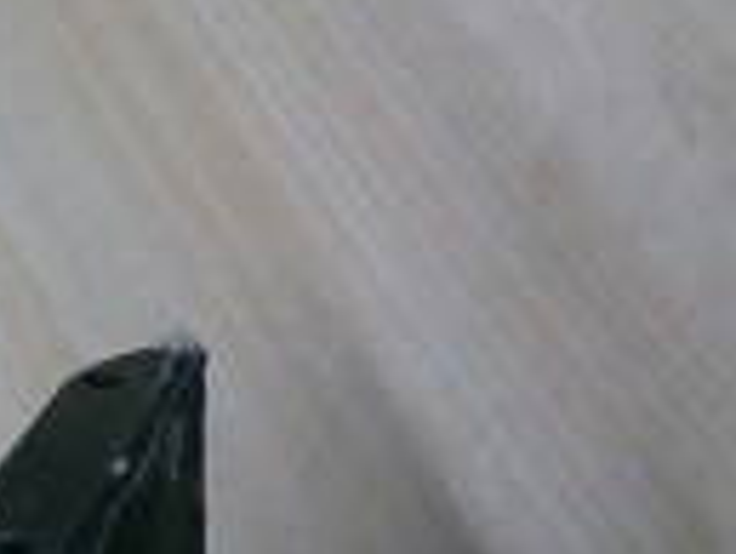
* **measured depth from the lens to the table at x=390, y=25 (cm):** 14.8
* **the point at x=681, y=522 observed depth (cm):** 12.6
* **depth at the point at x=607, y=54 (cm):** 14.5
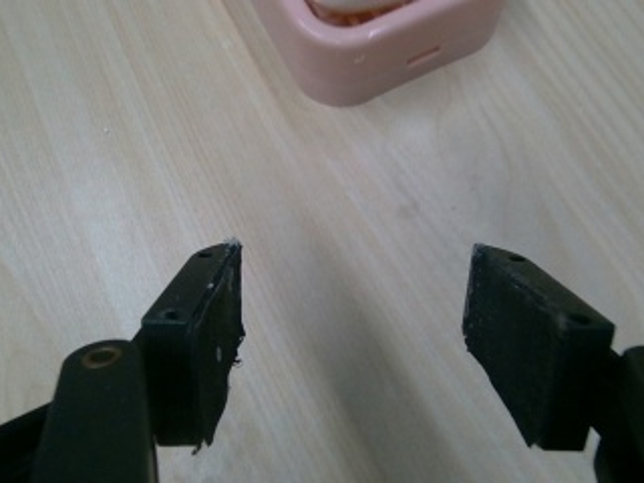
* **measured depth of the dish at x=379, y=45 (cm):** 14.3
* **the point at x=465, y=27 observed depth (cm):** 15.6
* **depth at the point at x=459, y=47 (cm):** 16.5
